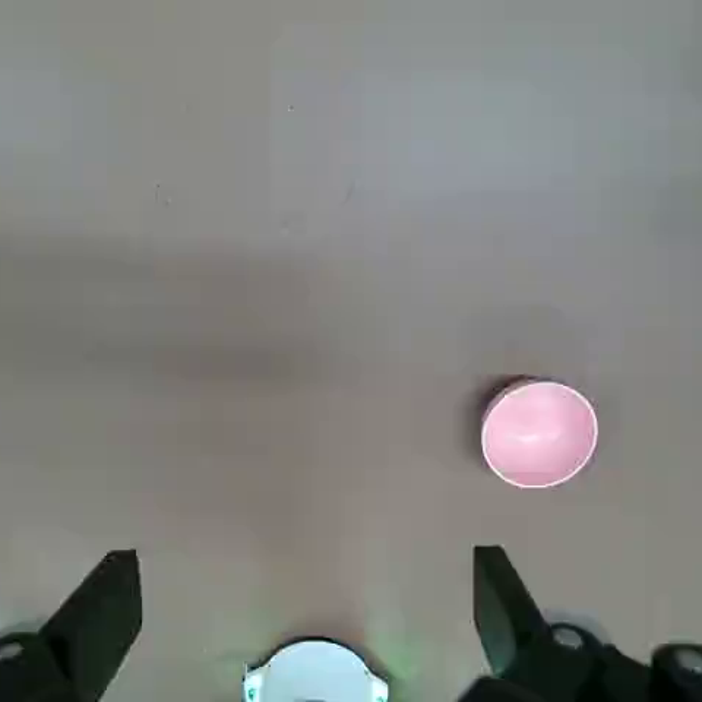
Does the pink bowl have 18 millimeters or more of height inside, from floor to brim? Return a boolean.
True
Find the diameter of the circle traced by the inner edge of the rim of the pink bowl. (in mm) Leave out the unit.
119
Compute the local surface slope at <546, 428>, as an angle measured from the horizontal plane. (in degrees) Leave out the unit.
12
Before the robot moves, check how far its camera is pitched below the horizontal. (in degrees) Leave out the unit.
74
